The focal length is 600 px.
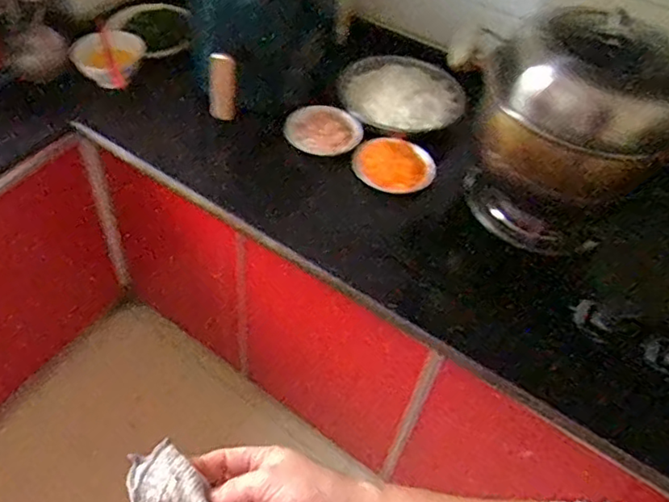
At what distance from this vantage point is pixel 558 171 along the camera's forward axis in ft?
2.85

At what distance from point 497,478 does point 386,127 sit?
920 mm

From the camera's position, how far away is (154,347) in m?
1.54

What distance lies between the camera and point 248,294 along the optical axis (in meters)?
1.53

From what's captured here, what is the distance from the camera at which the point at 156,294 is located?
1.54 meters

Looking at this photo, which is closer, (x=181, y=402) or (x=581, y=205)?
(x=581, y=205)

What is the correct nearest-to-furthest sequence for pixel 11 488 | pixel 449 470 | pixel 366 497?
pixel 366 497, pixel 11 488, pixel 449 470

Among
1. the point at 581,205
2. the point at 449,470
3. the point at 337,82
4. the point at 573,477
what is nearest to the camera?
the point at 581,205

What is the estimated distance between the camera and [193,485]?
47.9cm

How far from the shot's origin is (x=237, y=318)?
155.7 cm

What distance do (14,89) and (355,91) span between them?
25.29 inches

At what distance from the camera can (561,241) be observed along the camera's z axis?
98.7 centimetres

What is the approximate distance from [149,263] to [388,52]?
2.539 feet

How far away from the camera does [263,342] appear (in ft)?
5.18

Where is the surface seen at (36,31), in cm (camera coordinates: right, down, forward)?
(-56.0, -41.2, 104.1)

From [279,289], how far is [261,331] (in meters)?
0.13

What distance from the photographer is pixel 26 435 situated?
134.0 cm

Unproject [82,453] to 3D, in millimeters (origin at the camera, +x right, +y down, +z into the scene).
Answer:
(-577, 453, 1400)

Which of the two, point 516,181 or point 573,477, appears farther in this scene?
point 573,477

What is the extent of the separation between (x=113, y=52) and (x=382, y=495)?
966 millimetres

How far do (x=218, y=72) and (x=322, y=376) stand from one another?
0.88m

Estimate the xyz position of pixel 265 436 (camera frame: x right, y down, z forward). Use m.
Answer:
(-0.180, 0.456, 1.588)
